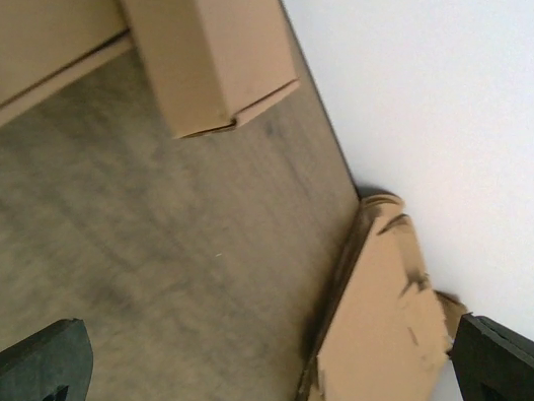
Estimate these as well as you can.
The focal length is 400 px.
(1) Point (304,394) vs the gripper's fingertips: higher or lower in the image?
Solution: Lower
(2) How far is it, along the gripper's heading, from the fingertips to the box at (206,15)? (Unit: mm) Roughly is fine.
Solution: 112 millimetres
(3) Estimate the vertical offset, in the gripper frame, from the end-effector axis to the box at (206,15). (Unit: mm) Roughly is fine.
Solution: Up 70 millimetres
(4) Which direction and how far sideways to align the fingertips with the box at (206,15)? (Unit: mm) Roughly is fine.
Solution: Left 28 millimetres
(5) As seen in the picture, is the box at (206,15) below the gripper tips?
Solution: No
